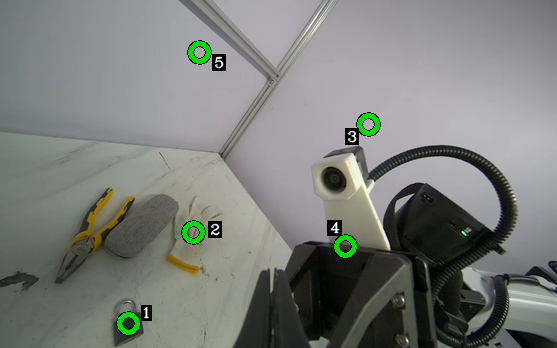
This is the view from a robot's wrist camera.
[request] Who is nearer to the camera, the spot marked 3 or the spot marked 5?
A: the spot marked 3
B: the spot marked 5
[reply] B
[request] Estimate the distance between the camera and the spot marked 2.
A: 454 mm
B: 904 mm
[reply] A
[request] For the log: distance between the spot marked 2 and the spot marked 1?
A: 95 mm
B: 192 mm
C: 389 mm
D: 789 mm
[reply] B
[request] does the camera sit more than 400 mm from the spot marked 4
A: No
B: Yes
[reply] A
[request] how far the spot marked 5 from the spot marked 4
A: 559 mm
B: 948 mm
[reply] A
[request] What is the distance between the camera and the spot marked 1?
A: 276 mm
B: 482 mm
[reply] A
